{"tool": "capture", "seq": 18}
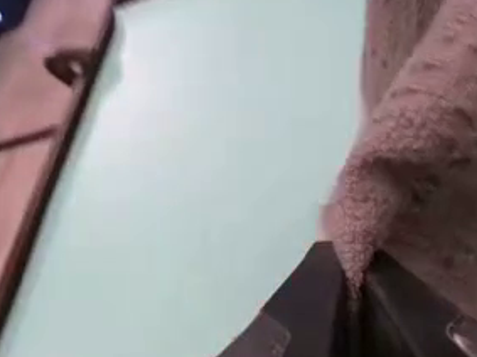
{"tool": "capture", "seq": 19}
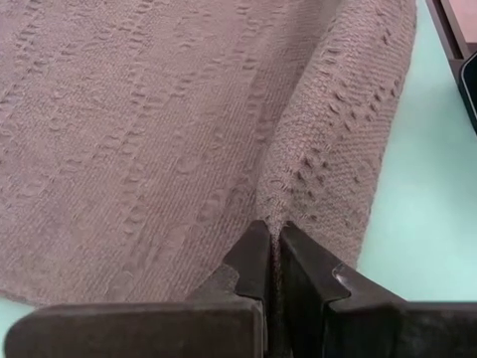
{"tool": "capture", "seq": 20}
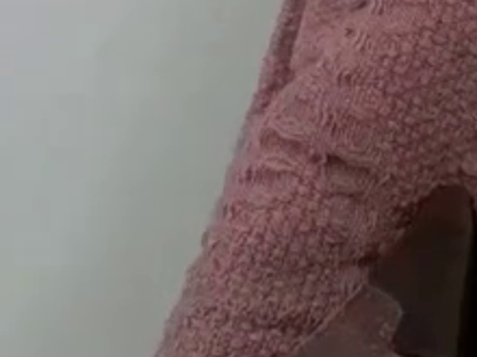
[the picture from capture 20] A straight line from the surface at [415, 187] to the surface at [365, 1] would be 34 mm long.
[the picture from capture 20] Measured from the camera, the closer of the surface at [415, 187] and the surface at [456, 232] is the surface at [456, 232].
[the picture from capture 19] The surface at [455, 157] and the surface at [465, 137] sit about 17 mm from each other.
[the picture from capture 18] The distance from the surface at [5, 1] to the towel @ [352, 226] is 3821 mm.
